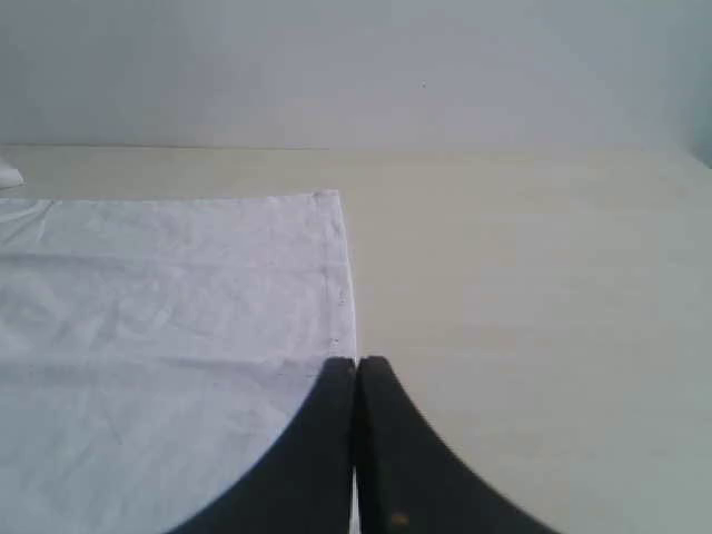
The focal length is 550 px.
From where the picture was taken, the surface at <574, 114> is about 25.3 in away.
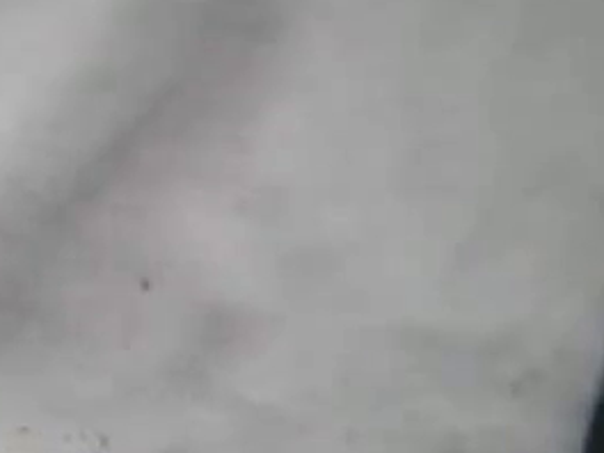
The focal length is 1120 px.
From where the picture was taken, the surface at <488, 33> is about 4.0 in away.
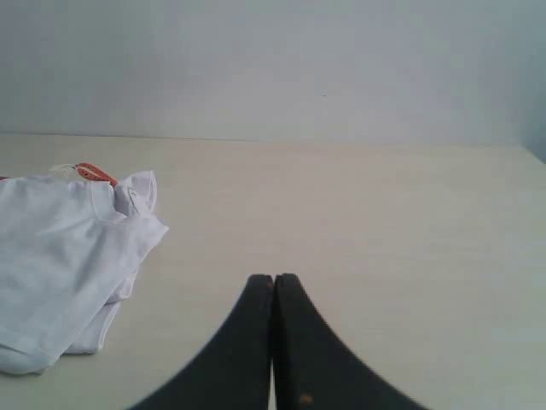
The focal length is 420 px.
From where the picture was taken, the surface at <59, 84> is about 25.2 in away.
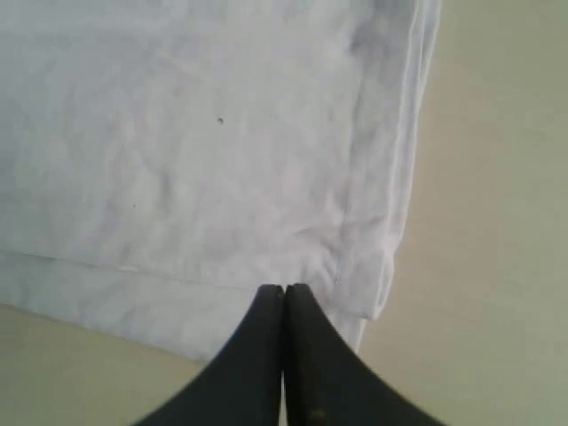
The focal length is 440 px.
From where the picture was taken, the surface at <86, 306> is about 8.7 in away.
